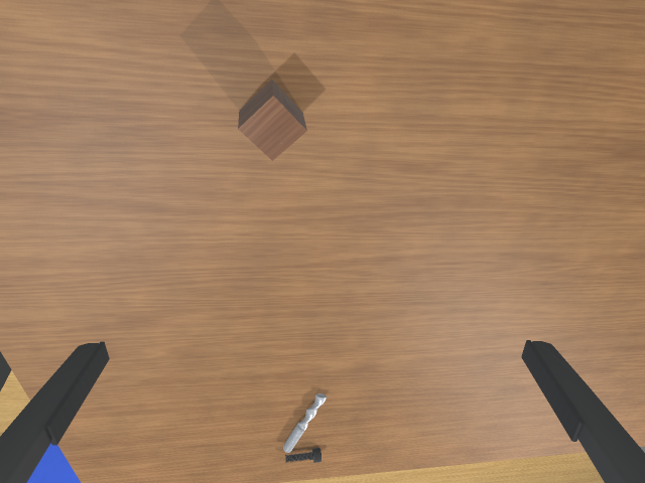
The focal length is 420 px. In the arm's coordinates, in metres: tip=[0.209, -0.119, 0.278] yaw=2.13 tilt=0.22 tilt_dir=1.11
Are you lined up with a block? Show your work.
Block: at (271, 121)
Where the gripper would land: (278, 78)
Offset right in the picture ≈ -0.006 m
Offset up in the picture ≈ -0.016 m
Picture right, in the arm's axes = (cos(yaw), sin(yaw)) = (cos(2.13), sin(2.13)) = (-0.531, 0.848)
Picture up, in the arm's axes = (-sin(yaw), cos(yaw)) = (-0.848, -0.531)
Move = offset right × picture right + offset up × picture up = -0.006 × (-0.531, 0.848) + (-0.016) × (-0.848, -0.531) = (0.017, 0.003) m
Goal = tip + move = (0.209, -0.119) + (0.017, 0.003) = (0.226, -0.116) m
Length of the move = √(0.017² + 0.003²) = 0.017 m
Lined up (within 0.02 m)? 0.017 < 0.02, so yes
